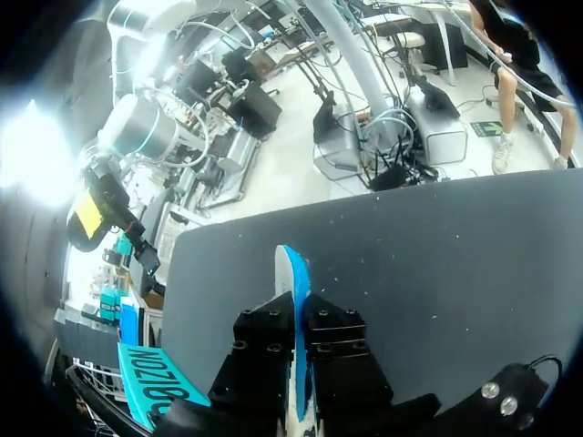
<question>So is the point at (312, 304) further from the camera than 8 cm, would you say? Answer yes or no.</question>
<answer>yes</answer>
